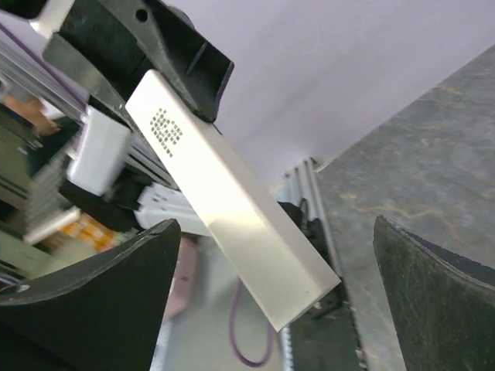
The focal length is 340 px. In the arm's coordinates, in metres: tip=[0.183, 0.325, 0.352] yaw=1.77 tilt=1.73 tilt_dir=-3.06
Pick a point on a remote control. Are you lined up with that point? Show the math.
Remote control: at (230, 201)
Where the gripper would land, going straight down: (275, 224)
Offset right in the image ~ -0.013 m
Offset up in the image ~ 0.009 m
Image right, in the arm's axes = (cos(yaw), sin(yaw)) = (cos(1.77), sin(1.77)) = (-0.198, 0.980)
Image up, in the arm's axes = (-sin(yaw), cos(yaw)) = (-0.980, -0.198)
Move = offset right * image right + offset up * image up = -0.013 * (-0.198, 0.980) + 0.009 * (-0.980, -0.198) = (-0.006, -0.015) m
Target = tip + move = (0.183, 0.325) + (-0.006, -0.015) = (0.177, 0.310) m
Length of the move = sqrt((-0.006)**2 + (-0.015)**2) = 0.016 m
Lined up (within 0.02 m)? 0.016 < 0.02, so yes
